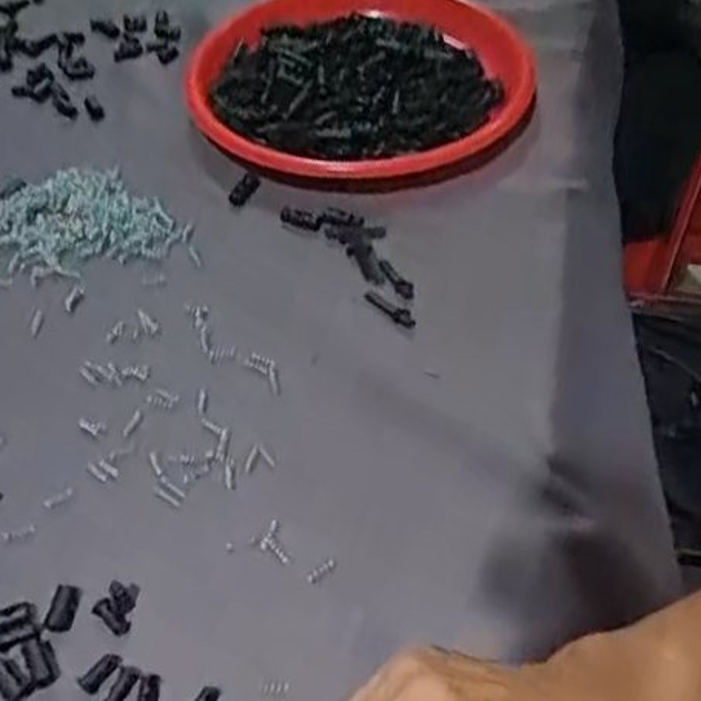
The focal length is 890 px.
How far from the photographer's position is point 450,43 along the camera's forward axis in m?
0.63

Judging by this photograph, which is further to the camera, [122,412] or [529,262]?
[529,262]

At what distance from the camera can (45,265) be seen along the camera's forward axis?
1.667 feet

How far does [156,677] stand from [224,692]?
0.03 metres

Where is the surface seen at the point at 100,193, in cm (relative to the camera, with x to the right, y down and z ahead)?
(-15.1, -9.5, 54.2)

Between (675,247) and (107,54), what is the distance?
0.49 meters

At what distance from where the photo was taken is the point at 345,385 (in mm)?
435

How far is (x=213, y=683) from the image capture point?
34.3 cm

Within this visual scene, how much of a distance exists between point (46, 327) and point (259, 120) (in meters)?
0.18

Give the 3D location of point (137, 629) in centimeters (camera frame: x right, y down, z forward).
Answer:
(-8.8, 11.6, 36.3)

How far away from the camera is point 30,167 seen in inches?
22.36

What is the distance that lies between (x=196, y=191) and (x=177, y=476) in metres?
0.21

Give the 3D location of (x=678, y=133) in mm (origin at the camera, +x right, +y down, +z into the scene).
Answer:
(262, -173, 714)

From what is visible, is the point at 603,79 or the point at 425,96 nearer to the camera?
the point at 425,96

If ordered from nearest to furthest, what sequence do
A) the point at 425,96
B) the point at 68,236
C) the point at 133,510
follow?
the point at 133,510, the point at 68,236, the point at 425,96

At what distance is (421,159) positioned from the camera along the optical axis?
20.44 inches

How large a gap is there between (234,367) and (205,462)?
60 millimetres

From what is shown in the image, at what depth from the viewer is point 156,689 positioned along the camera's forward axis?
1.119 feet

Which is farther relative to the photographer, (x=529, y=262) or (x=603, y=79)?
(x=603, y=79)

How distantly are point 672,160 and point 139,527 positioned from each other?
0.56 metres

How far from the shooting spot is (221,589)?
14.78 inches

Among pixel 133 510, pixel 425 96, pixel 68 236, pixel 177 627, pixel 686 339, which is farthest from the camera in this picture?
pixel 686 339

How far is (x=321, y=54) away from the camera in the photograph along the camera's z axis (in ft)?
1.91
